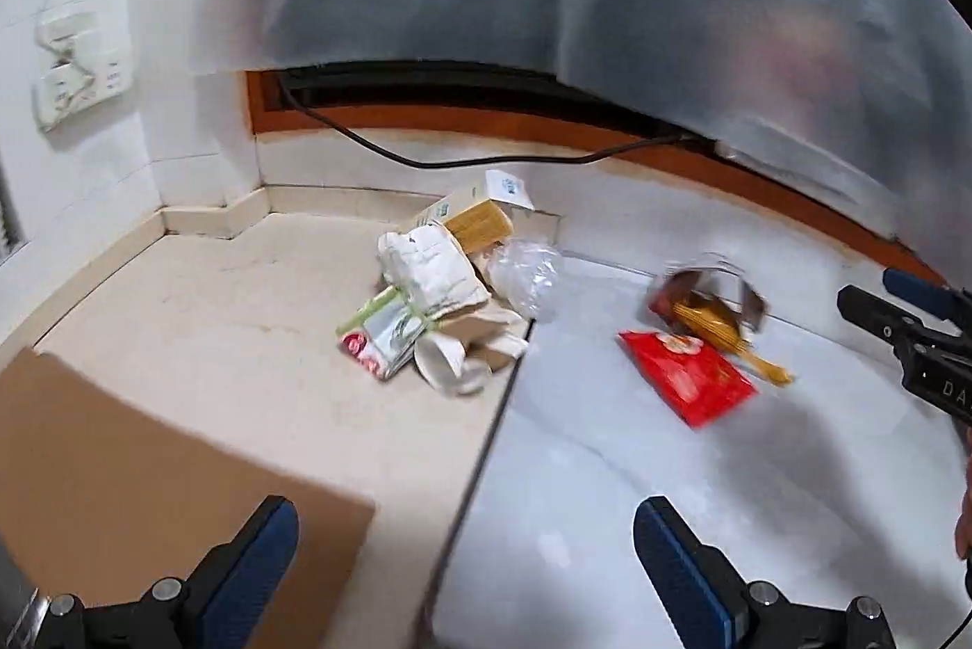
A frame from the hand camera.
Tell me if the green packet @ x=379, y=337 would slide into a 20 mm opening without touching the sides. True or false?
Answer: False
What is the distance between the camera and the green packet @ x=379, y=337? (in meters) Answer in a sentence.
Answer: The camera is separated from the green packet @ x=379, y=337 by 0.31 m.
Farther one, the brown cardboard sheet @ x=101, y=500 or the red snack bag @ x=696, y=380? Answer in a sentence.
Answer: Between the brown cardboard sheet @ x=101, y=500 and the red snack bag @ x=696, y=380, the more distant from the lens is the red snack bag.
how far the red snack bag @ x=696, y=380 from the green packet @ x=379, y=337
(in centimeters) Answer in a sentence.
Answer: A string stretched from the red snack bag @ x=696, y=380 to the green packet @ x=379, y=337 would measure 24 cm.
